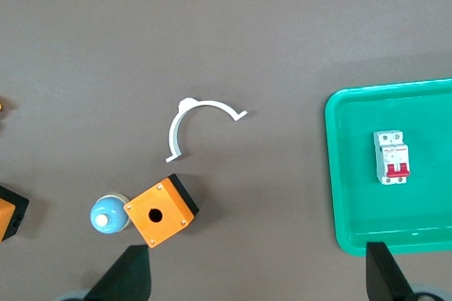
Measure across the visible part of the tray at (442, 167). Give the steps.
Real size: about 26.2 cm
Endpoints: (435, 80), (449, 248)
Size in pixels = sqrt((449 - 435)^2 + (248 - 80)^2) = 169 px
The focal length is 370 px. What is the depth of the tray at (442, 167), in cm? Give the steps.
Depth = focal length * real size / size in pixels = 370 * 26.2 / 169 = 57.4 cm
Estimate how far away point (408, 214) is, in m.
0.587
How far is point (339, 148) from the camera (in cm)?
56.9
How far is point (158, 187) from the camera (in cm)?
54.7
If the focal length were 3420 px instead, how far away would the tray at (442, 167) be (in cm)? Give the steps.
Depth = focal length * real size / size in pixels = 3420 * 26.2 / 169 = 530.2 cm
